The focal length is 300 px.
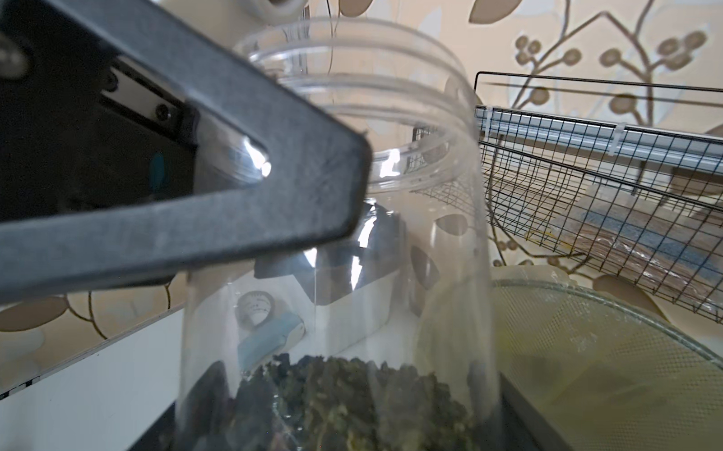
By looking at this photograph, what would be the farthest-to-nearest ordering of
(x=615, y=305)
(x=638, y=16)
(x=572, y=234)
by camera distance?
(x=572, y=234)
(x=638, y=16)
(x=615, y=305)

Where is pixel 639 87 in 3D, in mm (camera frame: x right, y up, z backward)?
(318, 150, -361)

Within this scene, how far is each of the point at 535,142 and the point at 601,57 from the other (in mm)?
112

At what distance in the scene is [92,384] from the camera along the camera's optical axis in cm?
53.6

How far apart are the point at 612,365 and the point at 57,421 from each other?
78.0 cm

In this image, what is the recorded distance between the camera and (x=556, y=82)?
1.357 feet

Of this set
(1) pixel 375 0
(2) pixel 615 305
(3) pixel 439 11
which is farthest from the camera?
(1) pixel 375 0

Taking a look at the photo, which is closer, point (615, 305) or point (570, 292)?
point (615, 305)

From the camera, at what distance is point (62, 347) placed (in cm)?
61.2

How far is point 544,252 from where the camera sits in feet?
1.595

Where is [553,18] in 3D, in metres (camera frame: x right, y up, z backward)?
(0.246, 0.251, -0.394)

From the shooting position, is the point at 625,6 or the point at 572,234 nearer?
the point at 625,6

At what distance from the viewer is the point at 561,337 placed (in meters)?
0.359

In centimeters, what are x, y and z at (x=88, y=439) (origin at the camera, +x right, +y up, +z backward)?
(-42.6, -30.9, -46.2)

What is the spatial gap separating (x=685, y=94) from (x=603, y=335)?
257 millimetres

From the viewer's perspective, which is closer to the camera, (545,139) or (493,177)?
(545,139)

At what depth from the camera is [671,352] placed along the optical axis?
285mm

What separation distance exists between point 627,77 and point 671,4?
2.72 inches

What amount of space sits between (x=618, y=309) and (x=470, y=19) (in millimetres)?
407

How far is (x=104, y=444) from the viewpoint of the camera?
0.457 metres

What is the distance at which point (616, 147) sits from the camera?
14.65 inches

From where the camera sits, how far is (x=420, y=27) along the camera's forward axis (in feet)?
1.703

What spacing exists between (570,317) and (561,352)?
42 mm
